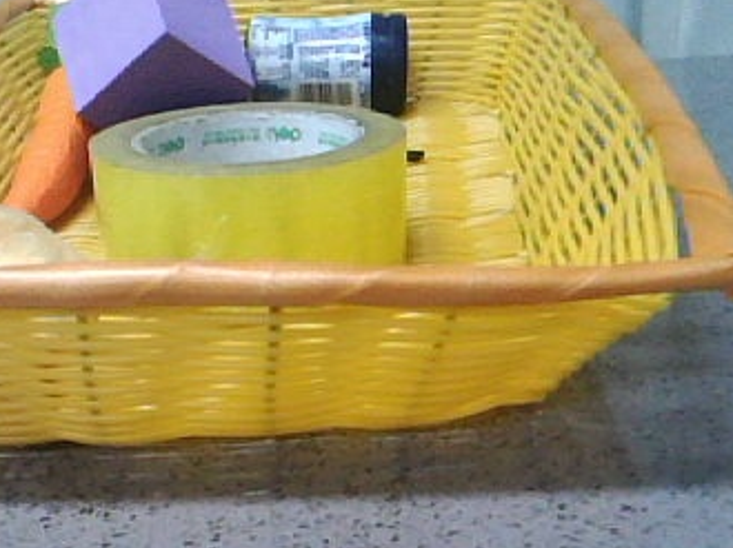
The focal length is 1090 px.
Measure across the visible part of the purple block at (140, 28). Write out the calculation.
Actual span: about 8.2 cm
Edges: (59, 45), (231, 9)
Span in the image = sqrt((231 - 59)^2 + (45 - 9)^2) = 176 px
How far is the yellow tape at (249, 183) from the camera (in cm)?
36.5
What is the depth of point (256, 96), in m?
0.538
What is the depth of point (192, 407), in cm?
29.5
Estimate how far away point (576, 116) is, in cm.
39.9
